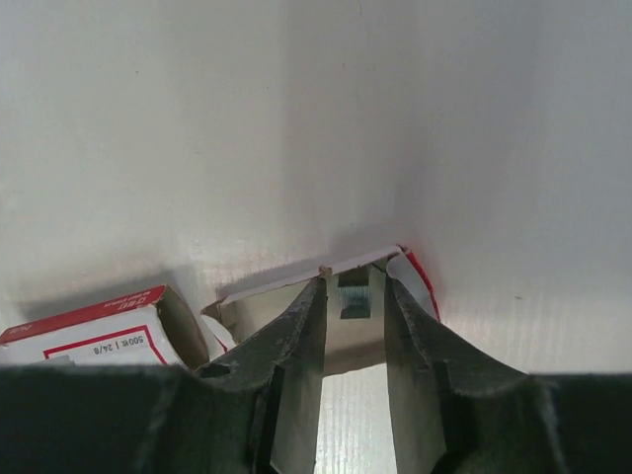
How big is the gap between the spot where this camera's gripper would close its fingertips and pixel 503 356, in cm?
6.4

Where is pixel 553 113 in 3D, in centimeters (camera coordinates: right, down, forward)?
(7.4, -3.9, 12.5)

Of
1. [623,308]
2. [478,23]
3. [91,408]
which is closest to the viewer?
[91,408]

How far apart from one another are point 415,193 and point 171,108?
8.4 cm

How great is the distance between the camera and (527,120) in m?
0.13

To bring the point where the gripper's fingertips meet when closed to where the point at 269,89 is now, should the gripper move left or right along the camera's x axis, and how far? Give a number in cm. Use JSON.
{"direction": "left", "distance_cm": 2.8}

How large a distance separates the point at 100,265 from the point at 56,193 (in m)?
0.03

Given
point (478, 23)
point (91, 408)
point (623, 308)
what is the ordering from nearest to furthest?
point (91, 408) < point (478, 23) < point (623, 308)

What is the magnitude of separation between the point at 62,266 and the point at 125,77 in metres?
0.07

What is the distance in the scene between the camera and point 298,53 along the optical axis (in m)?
0.13

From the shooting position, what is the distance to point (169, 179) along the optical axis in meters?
0.15

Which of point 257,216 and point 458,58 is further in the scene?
point 257,216

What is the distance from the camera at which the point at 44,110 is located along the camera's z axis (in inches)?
5.88

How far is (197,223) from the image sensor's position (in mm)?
154

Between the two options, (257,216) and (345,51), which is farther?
(257,216)

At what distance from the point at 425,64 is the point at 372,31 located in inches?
0.74

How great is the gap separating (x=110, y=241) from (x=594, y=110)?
170 millimetres

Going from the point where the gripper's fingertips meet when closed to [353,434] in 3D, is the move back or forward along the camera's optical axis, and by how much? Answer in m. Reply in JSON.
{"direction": "forward", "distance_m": 0.026}

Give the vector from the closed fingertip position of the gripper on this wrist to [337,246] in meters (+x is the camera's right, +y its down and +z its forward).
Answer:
(-0.006, -0.014, 0.001)

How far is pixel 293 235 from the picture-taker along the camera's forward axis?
5.92 inches

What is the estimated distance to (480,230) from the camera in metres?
0.14

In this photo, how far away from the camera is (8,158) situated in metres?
0.16

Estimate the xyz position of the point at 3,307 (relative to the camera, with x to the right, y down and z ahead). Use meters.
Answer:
(-0.120, 0.027, 0.177)

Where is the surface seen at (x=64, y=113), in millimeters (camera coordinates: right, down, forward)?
(-82, -41, 149)

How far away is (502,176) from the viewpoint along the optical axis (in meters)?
0.13

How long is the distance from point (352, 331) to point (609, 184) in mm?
101

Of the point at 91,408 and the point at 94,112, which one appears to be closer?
the point at 91,408
